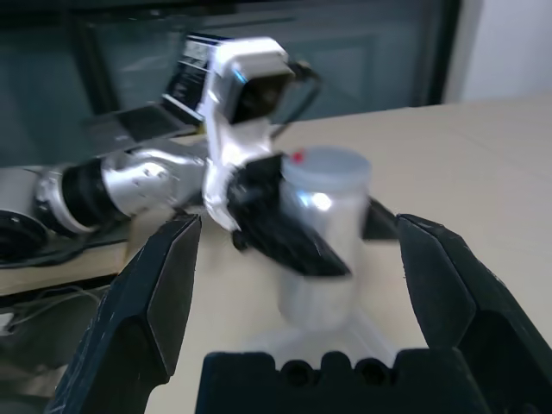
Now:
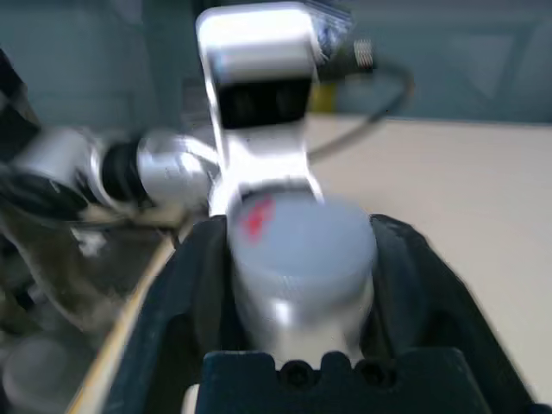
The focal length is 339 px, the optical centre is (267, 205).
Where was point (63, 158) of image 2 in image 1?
[19, 192]
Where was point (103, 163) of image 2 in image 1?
[62, 188]
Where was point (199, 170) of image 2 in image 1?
[163, 172]
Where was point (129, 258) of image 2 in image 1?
[53, 325]
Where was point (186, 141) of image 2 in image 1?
[144, 151]
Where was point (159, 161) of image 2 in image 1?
[125, 172]
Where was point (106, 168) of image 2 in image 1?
[70, 191]
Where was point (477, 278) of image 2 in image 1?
hidden
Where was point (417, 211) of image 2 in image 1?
hidden
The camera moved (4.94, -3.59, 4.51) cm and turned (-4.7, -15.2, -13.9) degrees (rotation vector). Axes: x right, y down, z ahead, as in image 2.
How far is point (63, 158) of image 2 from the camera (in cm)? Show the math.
In image 1: (19, 192)
Lens distortion: small
With the camera's turn undone = (19, 192) rotated by (4.7, 15.2, 13.9) degrees = (146, 126)
Shift in x = 146 - 63 = 83 px
Pixels from centre = 146 - 267 = -121 px
Depth = (focal length · move right - pixels from centre · move ahead) / shift = (339 · 4.94 - (-121) · 4.51) / 83 = (1674.66 - (-545.71)) / 83 = 2220.37 / 83 = 26.8 cm
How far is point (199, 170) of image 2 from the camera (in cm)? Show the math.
In image 1: (163, 172)
Lens distortion: small
With the camera's turn undone = (163, 172) rotated by (4.7, 15.2, 13.9) degrees = (268, 133)
Shift in x = 268 - 199 = 69 px
Pixels from centre = 268 - 267 = 1 px
Depth = (focal length · move right - pixels from centre · move ahead) / shift = (339 · 4.94 - 1 · 4.51) / 69 = (1674.66 - 4.51) / 69 = 1670.15 / 69 = 24.2 cm
